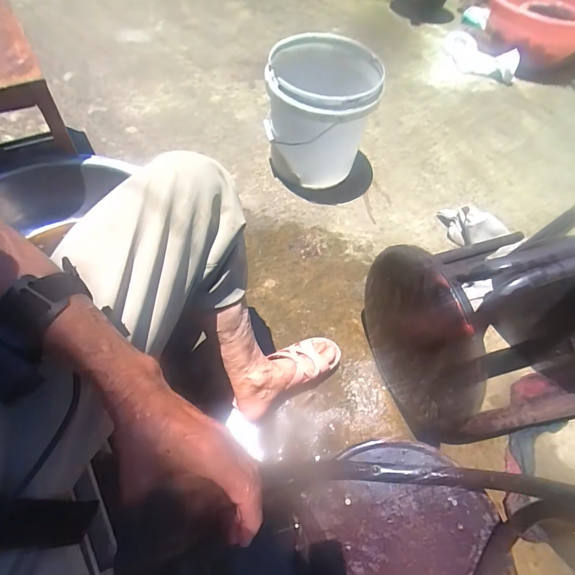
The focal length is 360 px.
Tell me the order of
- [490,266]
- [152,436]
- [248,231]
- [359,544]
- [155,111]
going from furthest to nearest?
[155,111] → [248,231] → [359,544] → [490,266] → [152,436]

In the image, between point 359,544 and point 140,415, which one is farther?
point 359,544

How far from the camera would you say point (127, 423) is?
0.255 m

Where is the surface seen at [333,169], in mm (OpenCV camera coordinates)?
(123, -320, 975)

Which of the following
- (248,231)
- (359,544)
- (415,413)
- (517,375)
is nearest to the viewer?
(359,544)

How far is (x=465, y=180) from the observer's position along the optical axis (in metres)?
1.046

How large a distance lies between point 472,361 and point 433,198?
0.649 metres

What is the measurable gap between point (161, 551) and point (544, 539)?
0.628 m

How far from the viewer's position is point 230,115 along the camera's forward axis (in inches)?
44.00

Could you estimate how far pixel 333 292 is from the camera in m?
0.829

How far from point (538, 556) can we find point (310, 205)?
83.0 cm

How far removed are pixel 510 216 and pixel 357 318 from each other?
543 mm

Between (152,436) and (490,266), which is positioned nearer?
(152,436)

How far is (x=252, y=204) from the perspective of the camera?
949 millimetres

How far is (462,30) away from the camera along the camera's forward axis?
4.546ft

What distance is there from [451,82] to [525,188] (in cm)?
54.4

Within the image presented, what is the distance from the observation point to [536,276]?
1.460 feet

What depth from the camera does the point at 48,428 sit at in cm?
29.5

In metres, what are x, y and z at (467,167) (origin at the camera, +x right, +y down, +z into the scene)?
(0.535, -0.358, 1.073)

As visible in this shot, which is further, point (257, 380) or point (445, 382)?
point (257, 380)

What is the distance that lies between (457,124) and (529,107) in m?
0.305

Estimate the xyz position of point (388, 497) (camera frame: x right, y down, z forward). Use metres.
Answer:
(0.159, 0.329, 0.565)

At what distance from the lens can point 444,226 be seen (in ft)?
3.102
